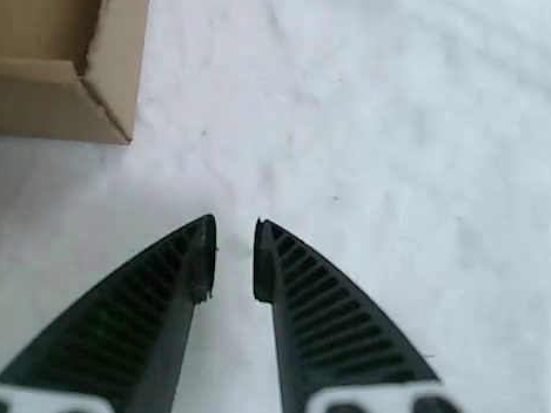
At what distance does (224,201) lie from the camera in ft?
0.577

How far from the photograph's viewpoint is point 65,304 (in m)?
0.162

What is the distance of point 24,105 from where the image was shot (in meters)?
0.127

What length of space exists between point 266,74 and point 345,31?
33 millimetres

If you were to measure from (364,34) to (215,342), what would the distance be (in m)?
0.117

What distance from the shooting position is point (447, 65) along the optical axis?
190mm

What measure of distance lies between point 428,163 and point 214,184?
0.243 ft

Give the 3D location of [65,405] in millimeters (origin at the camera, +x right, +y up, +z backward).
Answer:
(-30, -28, -75)

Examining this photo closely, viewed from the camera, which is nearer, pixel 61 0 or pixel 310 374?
pixel 310 374

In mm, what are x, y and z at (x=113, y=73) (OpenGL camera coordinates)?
(-41, 34, -132)

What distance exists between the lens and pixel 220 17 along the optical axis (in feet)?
0.591

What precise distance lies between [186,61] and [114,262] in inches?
2.82

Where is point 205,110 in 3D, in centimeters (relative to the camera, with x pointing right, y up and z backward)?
(-2.4, 3.3, -17.9)

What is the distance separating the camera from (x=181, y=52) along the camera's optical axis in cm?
17.9

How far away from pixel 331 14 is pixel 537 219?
0.099 m

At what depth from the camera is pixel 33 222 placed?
168 mm

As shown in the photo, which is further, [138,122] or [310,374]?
[138,122]

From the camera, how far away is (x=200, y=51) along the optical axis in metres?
0.179

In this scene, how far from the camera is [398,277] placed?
17.8 centimetres

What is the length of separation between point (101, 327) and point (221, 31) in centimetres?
11.8

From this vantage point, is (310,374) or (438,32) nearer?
(310,374)
